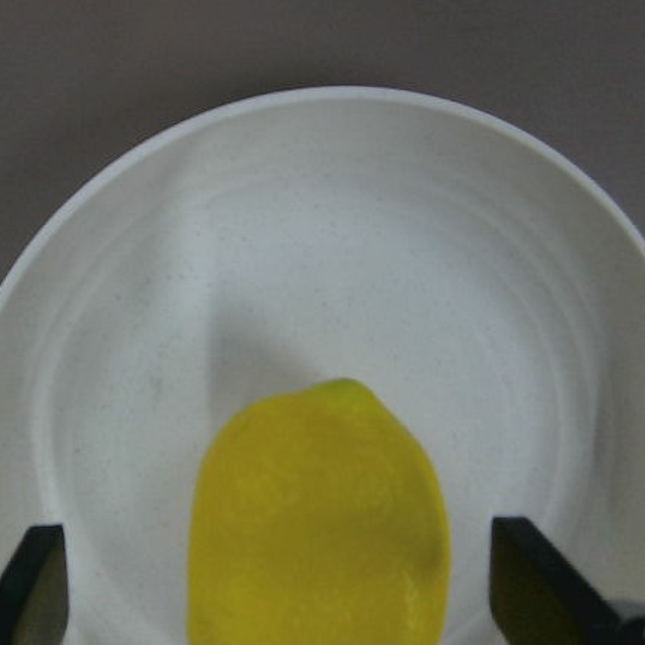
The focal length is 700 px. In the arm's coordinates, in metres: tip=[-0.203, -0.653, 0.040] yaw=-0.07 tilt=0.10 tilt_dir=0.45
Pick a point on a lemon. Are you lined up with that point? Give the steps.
Lemon: pixel (323, 512)
Where the gripper would land: (262, 508)
Error right in the image ≈ 0.015 m
Error up in the image ≈ -0.001 m
Image right, in the arm's axes = (cos(yaw), sin(yaw)) = (cos(-0.07), sin(-0.07)) = (0.998, -0.070)
Image up, in the arm's axes = (-sin(yaw), cos(yaw)) = (0.070, 0.998)
Move = error right × image right + error up × image up = 0.015 × (0.998, -0.070) + (-0.001) × (0.070, 0.998) = (0.015, -0.002) m
Goal = tip + move = (-0.203, -0.653) + (0.015, -0.002) = (-0.188, -0.655) m
Length of the move = √(0.015² + (-0.002)²) = 0.015 m
Lined up (within 0.02 m)? 0.015 < 0.02, so yes
